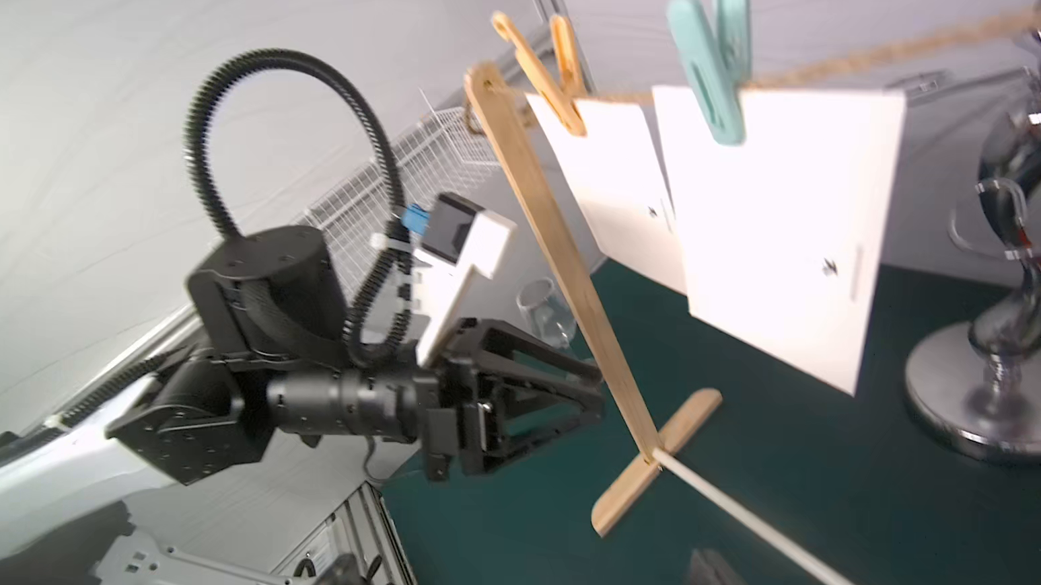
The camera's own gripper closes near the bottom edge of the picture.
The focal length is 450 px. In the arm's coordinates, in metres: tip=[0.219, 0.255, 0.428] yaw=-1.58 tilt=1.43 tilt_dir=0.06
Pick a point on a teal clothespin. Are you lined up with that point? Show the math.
Teal clothespin: pixel (712, 51)
Where the gripper would land if it went straight down: below the image
Offset right in the image: about 0.095 m
Offset up in the image: about 0.139 m
Image right, in the arm's axes = (cos(yaw), sin(yaw)) = (cos(-1.58), sin(-1.58)) = (-0.009, -1.000)
Image up, in the arm's axes = (-sin(yaw), cos(yaw)) = (1.000, -0.009)
Move = offset right * image right + offset up * image up = 0.095 * (-0.009, -1.000) + 0.139 * (1.000, -0.009) = (0.138, -0.096) m
New position = tip + move = (0.219, 0.255) + (0.138, -0.096) = (0.357, 0.159) m
Distance to move = sqrt(0.138^2 + (-0.096)^2) = 0.168 m
Lined up (within 0.02 m)? 0.168 >= 0.02, so no
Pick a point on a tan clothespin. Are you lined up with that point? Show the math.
Tan clothespin: pixel (560, 95)
Where the gripper would land if it went straight down: below the image
Offset right in the image: about 0.039 m
Offset up in the image: about 0.236 m
Image right, in the arm's axes = (cos(yaw), sin(yaw)) = (cos(-1.58), sin(-1.58)) = (-0.009, -1.000)
Image up, in the arm's axes = (-sin(yaw), cos(yaw)) = (1.000, -0.009)
Move = offset right * image right + offset up * image up = 0.039 * (-0.009, -1.000) + 0.236 * (1.000, -0.009) = (0.236, -0.041) m
New position = tip + move = (0.219, 0.255) + (0.236, -0.041) = (0.455, 0.214) m
Distance to move = sqrt(0.236^2 + (-0.041)^2) = 0.240 m
Lined up (within 0.02 m)? 0.240 >= 0.02, so no
